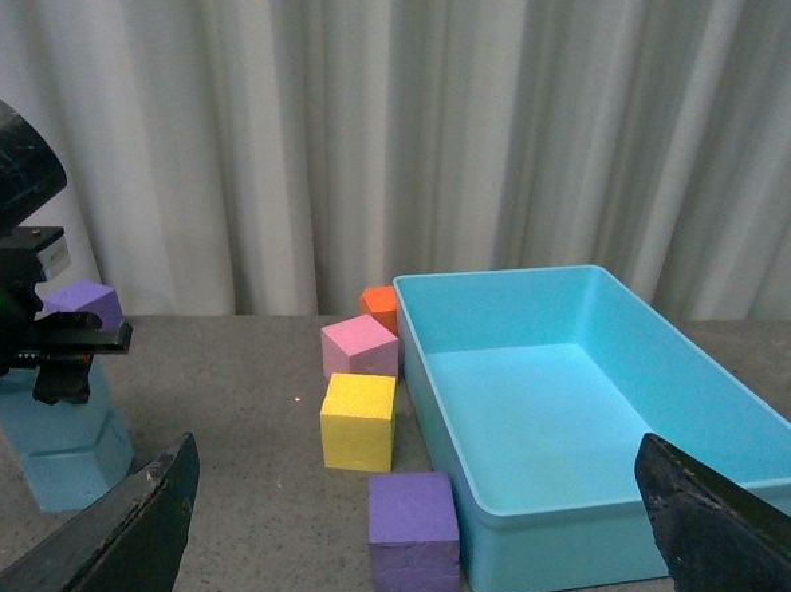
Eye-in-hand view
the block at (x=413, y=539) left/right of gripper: right
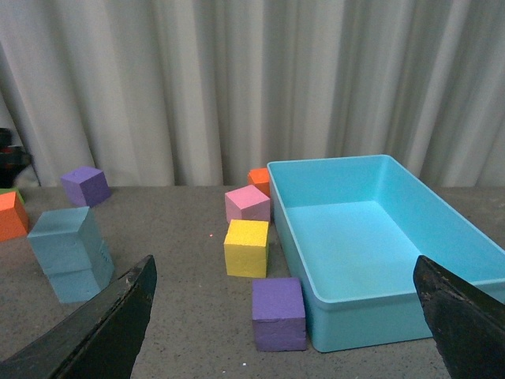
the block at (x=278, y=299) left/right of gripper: right
